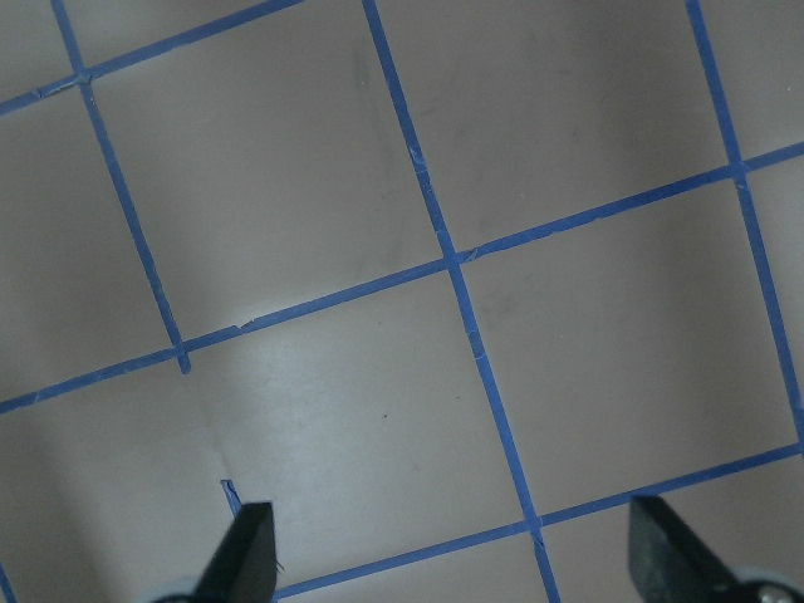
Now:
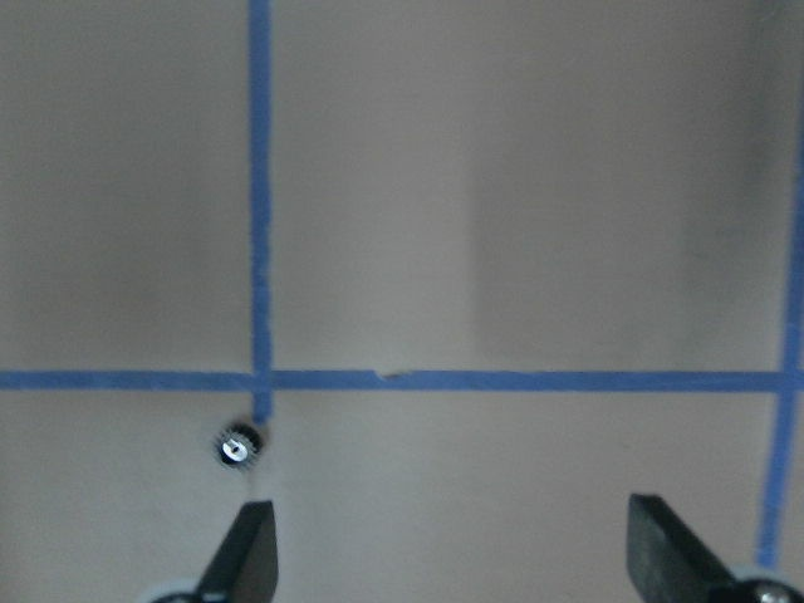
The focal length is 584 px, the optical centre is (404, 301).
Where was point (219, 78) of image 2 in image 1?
[105, 200]
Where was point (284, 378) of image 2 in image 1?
[190, 345]
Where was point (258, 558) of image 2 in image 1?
on the gripper
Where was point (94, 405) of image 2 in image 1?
[98, 392]
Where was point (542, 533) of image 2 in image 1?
[354, 385]
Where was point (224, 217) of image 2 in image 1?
[131, 270]
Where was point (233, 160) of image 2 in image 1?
[126, 239]
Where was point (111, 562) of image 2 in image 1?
[134, 477]
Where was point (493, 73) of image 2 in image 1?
[239, 153]
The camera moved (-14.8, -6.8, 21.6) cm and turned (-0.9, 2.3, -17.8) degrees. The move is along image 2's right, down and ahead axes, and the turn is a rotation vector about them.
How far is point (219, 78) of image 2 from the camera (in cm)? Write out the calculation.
In image 1: (105, 200)
Lens distortion: small
With the camera's turn undone = (105, 200) rotated by (0.9, -2.3, 17.8) degrees = (122, 96)
Disparity in x = 122 − 219 = -97 px
Pixels from centre = 122 − 404 = -282 px
Depth = (focal length × move right − pixels from centre × move ahead) / disparity = (584 × (-14.8) − (-282) × 21.6) / (-97) = (-8643.2 − (-6091.2)) / (-97) = -2552 / (-97) = 26.3 cm
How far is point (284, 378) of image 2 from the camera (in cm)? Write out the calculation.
In image 1: (190, 345)
Lens distortion: small
With the camera's turn undone = (190, 345) rotated by (0.9, -2.3, 17.8) degrees = (162, 264)
Disparity in x = 162 − 284 = -122 px
Pixels from centre = 162 − 404 = -242 px
Depth = (focal length × move right − pixels from centre × move ahead) / disparity = (584 × (-14.8) − (-242) × 21.6) / (-122) = (-8643.2 − (-5227.2)) / (-122) = -3416 / (-122) = 28.0 cm
